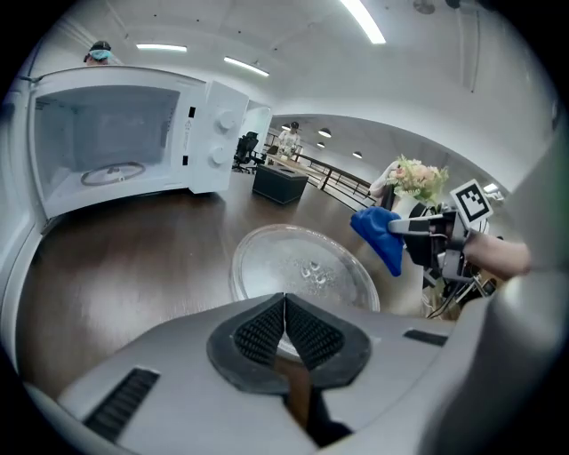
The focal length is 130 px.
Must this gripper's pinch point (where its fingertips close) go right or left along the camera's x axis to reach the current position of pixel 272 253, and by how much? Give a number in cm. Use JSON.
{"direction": "left", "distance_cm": 2.6}

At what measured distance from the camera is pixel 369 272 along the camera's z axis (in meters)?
0.28

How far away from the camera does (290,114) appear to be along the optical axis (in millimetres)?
3659

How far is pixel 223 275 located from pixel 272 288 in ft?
0.22

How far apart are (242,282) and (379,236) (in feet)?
0.82

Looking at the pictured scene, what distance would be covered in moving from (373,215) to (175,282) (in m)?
0.34

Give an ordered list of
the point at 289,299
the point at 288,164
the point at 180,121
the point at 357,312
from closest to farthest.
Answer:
the point at 357,312, the point at 289,299, the point at 180,121, the point at 288,164

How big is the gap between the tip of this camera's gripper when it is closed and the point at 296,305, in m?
0.02

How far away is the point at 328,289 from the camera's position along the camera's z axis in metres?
0.19

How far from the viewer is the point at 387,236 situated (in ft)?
0.72

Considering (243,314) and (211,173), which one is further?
(211,173)

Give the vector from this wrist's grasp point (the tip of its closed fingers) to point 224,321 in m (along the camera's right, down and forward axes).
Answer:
(-0.038, -0.005, -0.052)

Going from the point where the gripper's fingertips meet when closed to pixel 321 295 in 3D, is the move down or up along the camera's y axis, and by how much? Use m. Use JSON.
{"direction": "down", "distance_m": 0.047}

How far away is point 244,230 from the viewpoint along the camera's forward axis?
0.841 feet

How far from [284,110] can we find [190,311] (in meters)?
5.57

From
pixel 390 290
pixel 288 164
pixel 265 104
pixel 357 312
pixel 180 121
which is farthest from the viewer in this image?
pixel 265 104

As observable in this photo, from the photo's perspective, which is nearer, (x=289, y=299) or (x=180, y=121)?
(x=289, y=299)

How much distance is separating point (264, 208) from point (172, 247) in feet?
0.81

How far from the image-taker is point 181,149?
223 mm

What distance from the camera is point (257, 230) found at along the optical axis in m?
0.26

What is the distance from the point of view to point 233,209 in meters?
0.31

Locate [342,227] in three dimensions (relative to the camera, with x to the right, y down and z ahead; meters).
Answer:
(0.205, 0.003, 0.443)

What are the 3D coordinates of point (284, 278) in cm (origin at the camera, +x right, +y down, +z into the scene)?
(0.2, 7.5, 18.8)

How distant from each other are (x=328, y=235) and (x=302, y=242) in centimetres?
11.8

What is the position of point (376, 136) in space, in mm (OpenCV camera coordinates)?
(2596, -2544, 2882)

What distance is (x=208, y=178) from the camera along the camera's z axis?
0.28 m
